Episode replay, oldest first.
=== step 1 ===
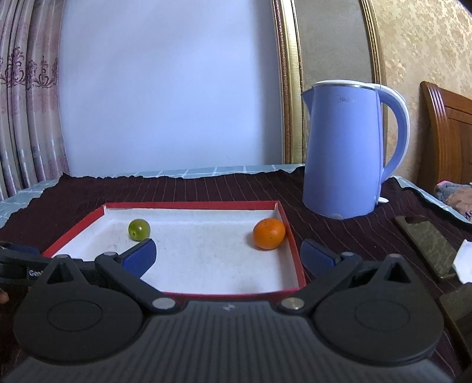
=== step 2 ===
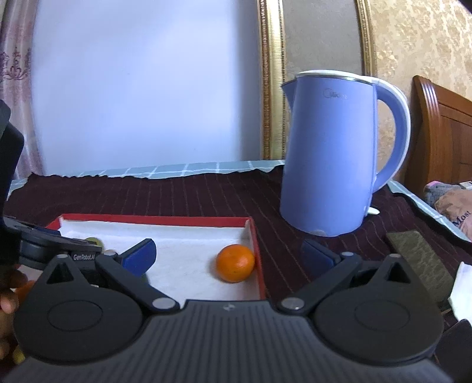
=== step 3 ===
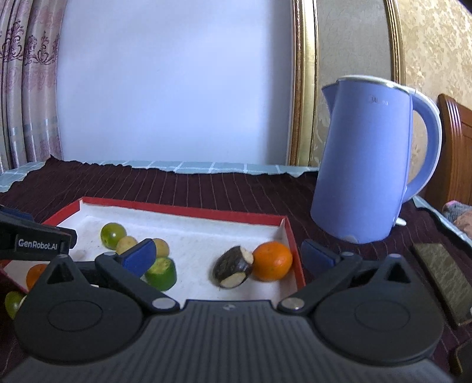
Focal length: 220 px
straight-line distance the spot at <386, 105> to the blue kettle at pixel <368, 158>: 76 mm
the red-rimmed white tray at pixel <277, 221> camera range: 271 mm
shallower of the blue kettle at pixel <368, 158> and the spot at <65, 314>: the spot at <65, 314>
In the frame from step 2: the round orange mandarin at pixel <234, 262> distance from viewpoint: 211 mm
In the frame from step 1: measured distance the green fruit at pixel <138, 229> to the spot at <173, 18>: 915 mm
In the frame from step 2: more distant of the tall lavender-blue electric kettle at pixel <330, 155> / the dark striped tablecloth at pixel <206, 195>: the dark striped tablecloth
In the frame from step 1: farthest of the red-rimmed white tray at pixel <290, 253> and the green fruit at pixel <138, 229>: the green fruit
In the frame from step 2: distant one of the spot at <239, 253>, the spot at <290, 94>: the spot at <290, 94>
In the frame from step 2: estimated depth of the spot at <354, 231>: 279 mm
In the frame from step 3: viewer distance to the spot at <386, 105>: 212 mm
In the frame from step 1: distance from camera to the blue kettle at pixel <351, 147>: 303 mm
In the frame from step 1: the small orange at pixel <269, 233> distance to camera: 262 mm
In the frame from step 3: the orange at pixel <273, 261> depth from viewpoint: 196 mm
